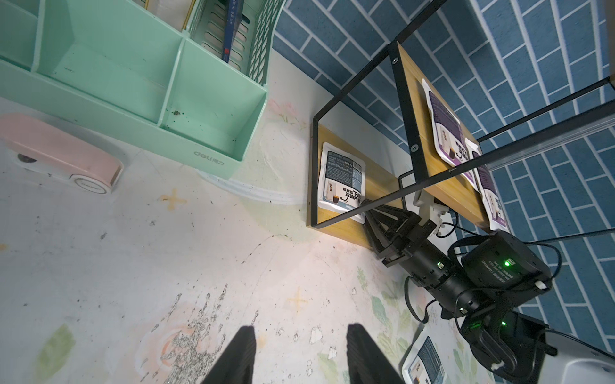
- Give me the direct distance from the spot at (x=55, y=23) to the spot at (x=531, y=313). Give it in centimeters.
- 97.2 cm or so.
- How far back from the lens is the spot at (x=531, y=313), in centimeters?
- Close to 56.4 cm.
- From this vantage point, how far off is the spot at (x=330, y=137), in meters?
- 0.412 m.
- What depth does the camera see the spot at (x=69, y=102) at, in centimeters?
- About 17.2 cm.
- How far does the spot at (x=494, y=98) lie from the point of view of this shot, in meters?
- Roughly 0.524 m from the viewpoint.
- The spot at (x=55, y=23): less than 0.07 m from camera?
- Nope
